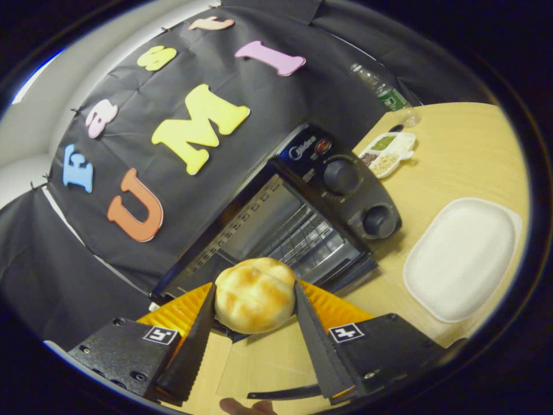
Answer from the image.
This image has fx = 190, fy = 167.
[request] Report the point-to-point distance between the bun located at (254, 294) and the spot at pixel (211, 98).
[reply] It comes to 74.8 cm.
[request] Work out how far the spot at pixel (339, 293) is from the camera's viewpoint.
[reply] About 23.3 cm.
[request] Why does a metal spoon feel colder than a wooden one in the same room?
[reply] Metal conducts heat away from your hand faster than wood does, so it feels colder even at the same temperature.
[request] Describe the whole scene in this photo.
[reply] A gripper with orange and black fingers holds a round, golden-topped bread roll in front of a black toaster oven on a light wooden table. A white tray, a small divided dish of food and a clear bottle are to the right. Behind the oven, colourful cut-out letters are attached to a black cloth backdrop.
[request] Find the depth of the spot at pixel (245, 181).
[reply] 16.4 cm or so.
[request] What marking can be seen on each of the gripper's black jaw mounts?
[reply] Each one has a square black-and-white marker on it.
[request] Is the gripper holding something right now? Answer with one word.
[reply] Yes
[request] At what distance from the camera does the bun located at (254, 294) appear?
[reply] It's roughly 12.1 cm from the lens.
